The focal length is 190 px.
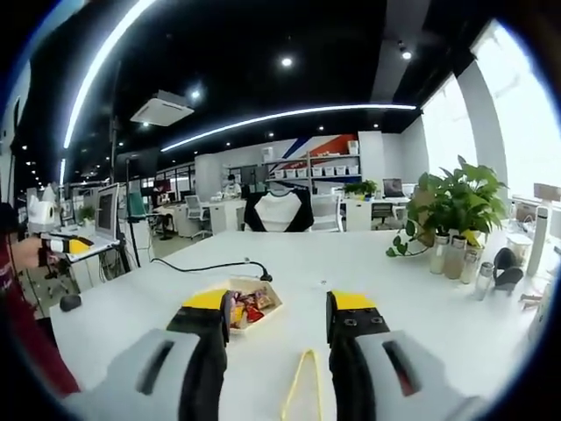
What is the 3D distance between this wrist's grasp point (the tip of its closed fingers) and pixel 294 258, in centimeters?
57.8

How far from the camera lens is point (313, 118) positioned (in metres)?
4.23

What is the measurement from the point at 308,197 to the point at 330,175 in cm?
373.4

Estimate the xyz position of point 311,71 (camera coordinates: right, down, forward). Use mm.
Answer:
(526, -2151, 2263)

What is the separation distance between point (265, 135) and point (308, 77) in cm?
284.5

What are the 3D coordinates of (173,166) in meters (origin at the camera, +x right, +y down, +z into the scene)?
(-3.511, -1.443, 5.368)

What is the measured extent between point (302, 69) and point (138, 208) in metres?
2.89

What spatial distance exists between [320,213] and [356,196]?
906mm

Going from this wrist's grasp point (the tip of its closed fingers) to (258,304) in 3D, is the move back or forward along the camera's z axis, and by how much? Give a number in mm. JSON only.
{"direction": "forward", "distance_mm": 253}

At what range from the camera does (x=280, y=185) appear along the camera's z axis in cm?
526.3

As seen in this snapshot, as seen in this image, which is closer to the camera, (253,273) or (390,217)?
(253,273)

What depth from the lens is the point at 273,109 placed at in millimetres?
3652

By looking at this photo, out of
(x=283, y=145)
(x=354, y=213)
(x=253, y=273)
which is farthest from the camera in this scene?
(x=283, y=145)

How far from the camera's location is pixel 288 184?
16.937 ft

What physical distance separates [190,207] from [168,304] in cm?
366.0

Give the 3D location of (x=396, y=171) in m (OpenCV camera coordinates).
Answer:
(3.125, -0.995, 4.070)

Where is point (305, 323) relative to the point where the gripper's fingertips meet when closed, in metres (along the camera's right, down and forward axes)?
(0.045, 0.178, 0.196)

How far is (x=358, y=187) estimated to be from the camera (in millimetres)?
2916

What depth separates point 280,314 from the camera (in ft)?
1.18

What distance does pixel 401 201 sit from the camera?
2.32m

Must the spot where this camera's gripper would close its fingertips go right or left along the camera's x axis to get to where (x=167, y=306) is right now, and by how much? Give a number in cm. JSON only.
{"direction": "left", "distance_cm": 29.4}

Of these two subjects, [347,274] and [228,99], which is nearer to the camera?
[347,274]

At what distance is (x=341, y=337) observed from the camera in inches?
2.41

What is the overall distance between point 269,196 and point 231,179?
12.632 ft

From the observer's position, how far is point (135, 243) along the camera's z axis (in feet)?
4.90

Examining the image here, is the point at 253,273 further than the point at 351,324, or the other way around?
the point at 253,273

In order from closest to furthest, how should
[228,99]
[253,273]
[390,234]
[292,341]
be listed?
[292,341], [253,273], [390,234], [228,99]
